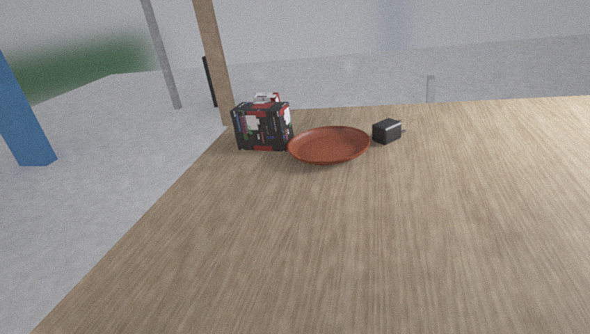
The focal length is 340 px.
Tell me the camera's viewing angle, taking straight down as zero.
61°

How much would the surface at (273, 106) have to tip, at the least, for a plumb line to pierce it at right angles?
0°

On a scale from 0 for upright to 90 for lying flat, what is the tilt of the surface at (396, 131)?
0°

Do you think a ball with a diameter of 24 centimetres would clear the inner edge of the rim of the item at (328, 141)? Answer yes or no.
no

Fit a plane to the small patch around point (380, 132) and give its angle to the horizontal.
89°

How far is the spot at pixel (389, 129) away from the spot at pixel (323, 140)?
13 centimetres

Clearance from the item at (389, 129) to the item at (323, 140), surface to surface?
1 centimetre

